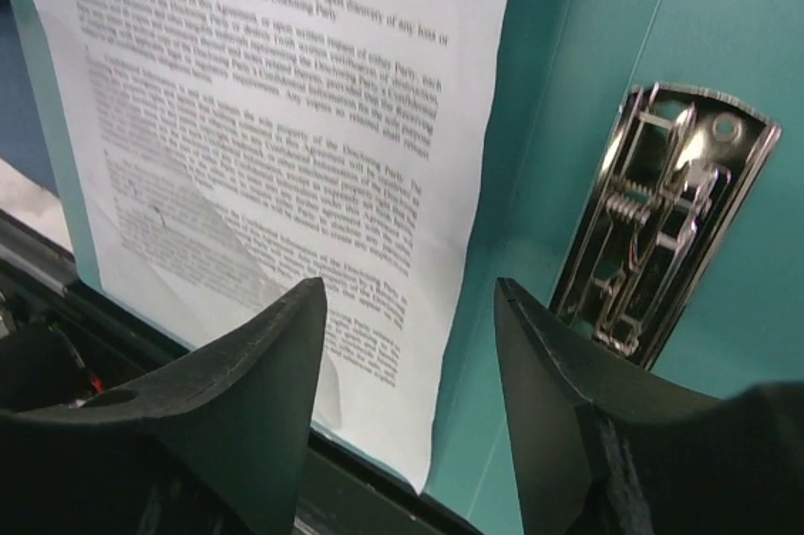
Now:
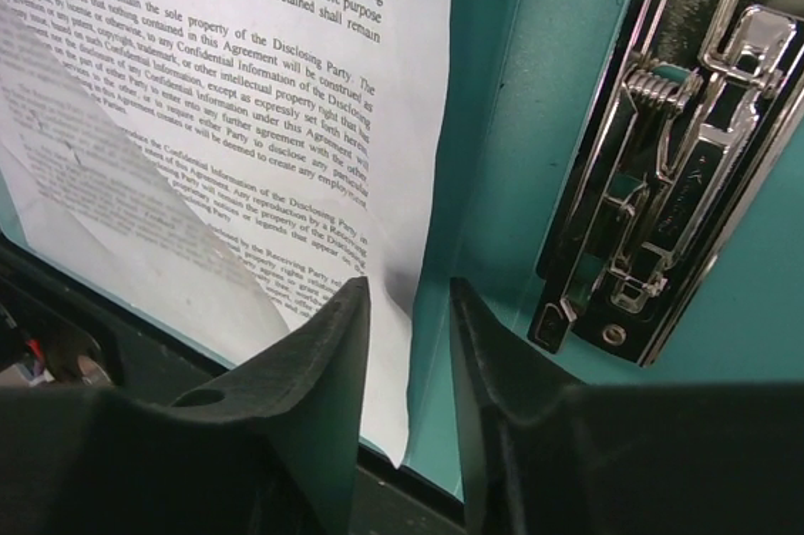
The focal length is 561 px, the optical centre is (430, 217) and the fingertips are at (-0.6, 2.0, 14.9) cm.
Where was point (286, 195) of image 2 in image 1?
[342, 261]
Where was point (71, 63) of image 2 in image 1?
[172, 148]
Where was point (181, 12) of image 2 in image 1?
[272, 120]
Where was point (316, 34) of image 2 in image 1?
[378, 147]
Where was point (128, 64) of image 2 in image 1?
[222, 154]
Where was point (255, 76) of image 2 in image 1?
[326, 171]
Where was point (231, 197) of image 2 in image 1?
[294, 260]
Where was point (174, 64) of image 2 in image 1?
[261, 157]
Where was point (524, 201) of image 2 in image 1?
[533, 275]
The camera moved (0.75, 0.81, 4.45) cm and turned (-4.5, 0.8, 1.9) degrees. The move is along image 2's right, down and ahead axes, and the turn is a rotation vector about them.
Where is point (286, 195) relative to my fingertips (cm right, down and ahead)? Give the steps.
Same point in image 1: (342, 261)
Lens distortion: small
Corrected for the turn = (342, 261) rotated by (4.5, -0.8, -1.9) degrees = (335, 220)
Disparity in x = 335 - 286 = 49 px
Pixels from centre = 335 - 430 = -95 px
Depth = (focal length * move right - pixels from centre * move ahead) / disparity = (561 * 0.75 - (-95) * 4.45) / 49 = (420.75 - (-422.75)) / 49 = 843.5 / 49 = 17.2 cm
Right of the camera = (x - centre x) * depth / focal length = (286 - 430) * 17.2 / 561 = -4.4 cm
Down from the camera = (y - centre y) * depth / focal length = (195 - 217) * 17.2 / 561 = -0.7 cm
From the fingertips = (right, down, depth) - fingertips = (-4.4, -0.7, 17.2) - (-0.6, 2.0, 14.9) = (-3.8, -2.7, 2.3) cm
Would closing now pinch that exact spot? no
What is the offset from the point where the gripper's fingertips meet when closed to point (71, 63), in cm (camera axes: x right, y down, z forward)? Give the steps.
Same point in image 1: (172, 148)
Lens distortion: small
Corrected for the turn = (172, 148) rotated by (4.5, -0.8, -1.9) degrees = (156, 111)
Disparity in x = 156 - 71 = 85 px
Pixels from centre = 156 - 430 = -274 px
Depth = (focal length * move right - pixels from centre * move ahead) / disparity = (561 * 0.75 - (-274) * 4.45) / 85 = (420.75 - (-1219.3)) / 85 = 1640.05 / 85 = 19.3 cm
Right of the camera ≈ -12.5 cm
Down from the camera ≈ -5.4 cm
From the fingertips = (right, down, depth) - fingertips = (-12.5, -5.4, 19.3) - (-0.6, 2.0, 14.9) = (-11.9, -7.4, 4.4) cm
Would closing now pinch that exact spot? no
